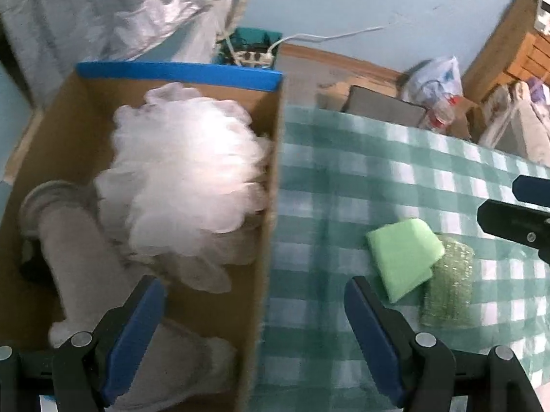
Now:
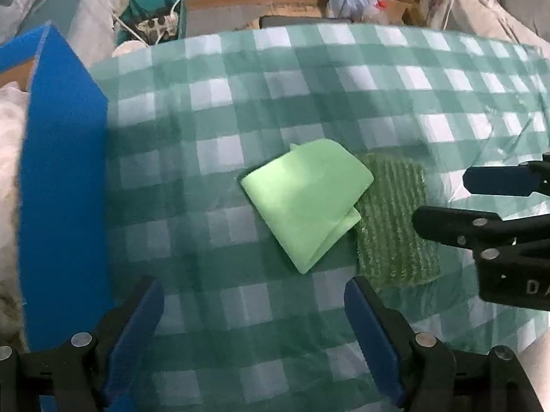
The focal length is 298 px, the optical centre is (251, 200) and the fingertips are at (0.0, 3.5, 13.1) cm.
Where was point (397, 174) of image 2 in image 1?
[457, 253]
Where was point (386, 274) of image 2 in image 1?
[438, 316]
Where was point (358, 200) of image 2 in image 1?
[432, 264]
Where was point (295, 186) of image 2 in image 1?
[398, 244]
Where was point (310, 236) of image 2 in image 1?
[401, 280]
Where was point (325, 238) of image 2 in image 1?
[409, 284]
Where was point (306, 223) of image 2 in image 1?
[401, 271]
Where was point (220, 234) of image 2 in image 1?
[346, 265]
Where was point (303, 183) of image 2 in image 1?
[403, 244]
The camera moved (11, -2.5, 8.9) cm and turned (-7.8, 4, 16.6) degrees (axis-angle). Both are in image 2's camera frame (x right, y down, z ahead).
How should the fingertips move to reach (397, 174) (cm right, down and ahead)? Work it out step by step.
Same point in image 1: (457, 253)
Lens distortion: too large to triangulate
Depth by eye ≈ 22.3 cm
Right of the camera ≈ 12.0 cm
Down from the camera ≈ -2.1 cm
From the fingertips = (right, down, depth) - fingertips = (12.0, -2.1, 22.3) - (0.0, 3.5, 13.1) = (12.0, -5.6, 9.2) cm
Would closing now pinch that exact spot? no
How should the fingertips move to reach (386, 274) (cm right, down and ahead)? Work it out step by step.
Same point in image 1: (438, 316)
Lens distortion: too large to triangulate
Depth by eye ≈ 20.1 cm
Right of the camera ≈ 10.1 cm
Down from the camera ≈ 5.6 cm
From the fingertips = (right, down, depth) - fingertips = (10.1, 5.6, 20.1) - (0.0, 3.5, 13.1) = (10.1, 2.1, 7.0) cm
Would closing now pinch that exact spot? no
